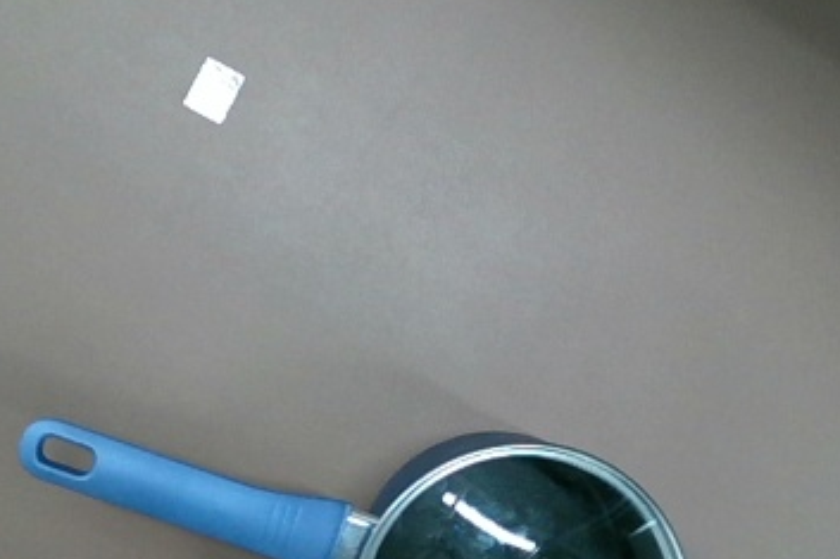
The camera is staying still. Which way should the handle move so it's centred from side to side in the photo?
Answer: right
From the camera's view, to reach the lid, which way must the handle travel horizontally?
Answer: right
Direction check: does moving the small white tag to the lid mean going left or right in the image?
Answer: right
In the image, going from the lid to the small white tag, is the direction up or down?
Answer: up
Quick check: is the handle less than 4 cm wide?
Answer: yes
